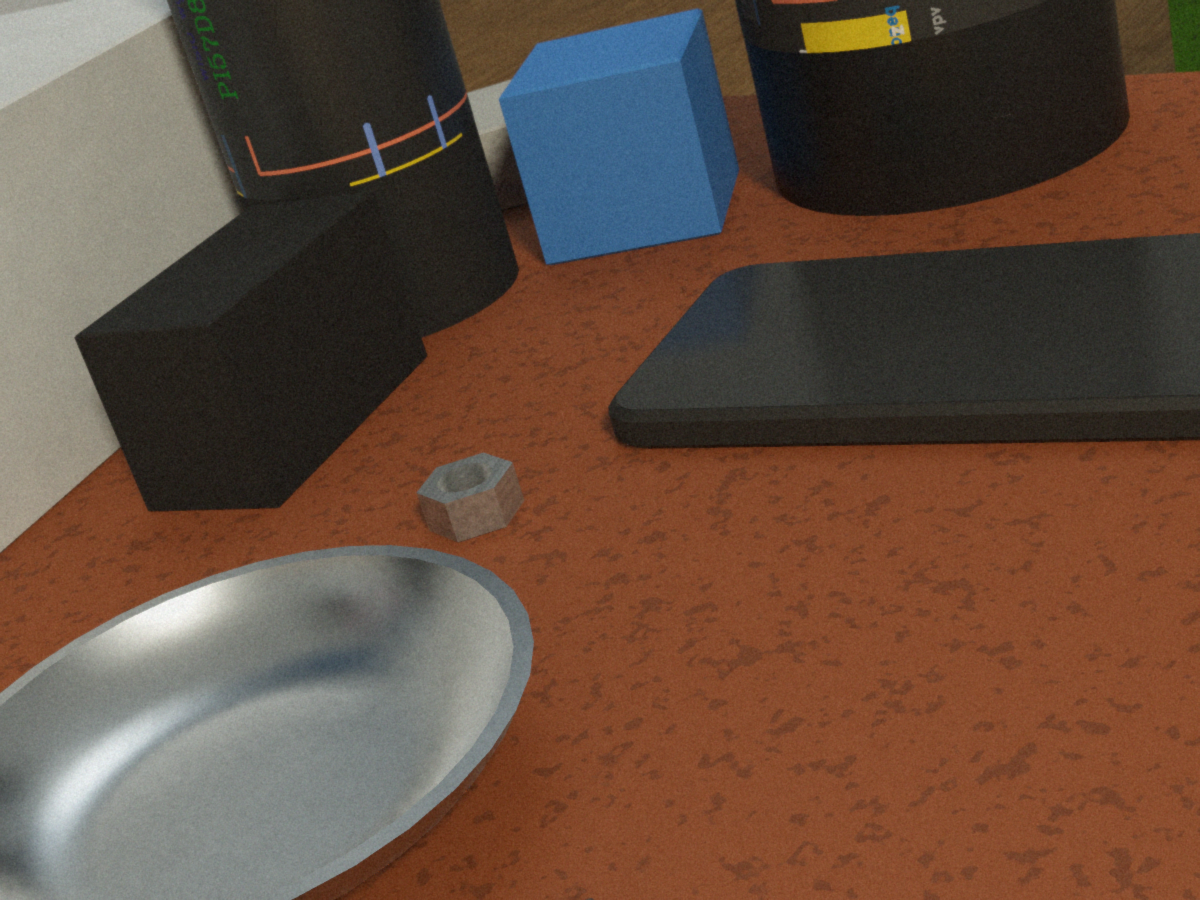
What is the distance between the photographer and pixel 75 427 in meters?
0.39

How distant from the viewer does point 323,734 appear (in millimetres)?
266

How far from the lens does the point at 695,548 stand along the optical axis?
0.29 meters

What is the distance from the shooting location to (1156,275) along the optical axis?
323 millimetres

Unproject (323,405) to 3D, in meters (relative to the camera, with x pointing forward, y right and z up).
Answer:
(0.366, -0.058, 0.009)

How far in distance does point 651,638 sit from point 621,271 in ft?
0.54

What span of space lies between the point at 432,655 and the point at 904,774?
0.259 feet

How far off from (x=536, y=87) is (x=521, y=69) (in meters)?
0.02

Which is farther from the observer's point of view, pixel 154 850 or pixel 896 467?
pixel 896 467

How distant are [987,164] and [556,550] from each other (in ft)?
0.51

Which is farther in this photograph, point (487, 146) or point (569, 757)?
point (487, 146)

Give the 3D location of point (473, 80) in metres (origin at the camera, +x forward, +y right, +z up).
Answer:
(3.714, -0.268, 0.783)

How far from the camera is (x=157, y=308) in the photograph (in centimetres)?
35.0

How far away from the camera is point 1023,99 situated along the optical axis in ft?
1.29

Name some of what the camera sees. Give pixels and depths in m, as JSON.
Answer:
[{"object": "nut", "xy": [470, 497], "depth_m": 0.315}]

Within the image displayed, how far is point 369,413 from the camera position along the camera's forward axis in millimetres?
381

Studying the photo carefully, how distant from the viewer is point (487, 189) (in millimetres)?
423
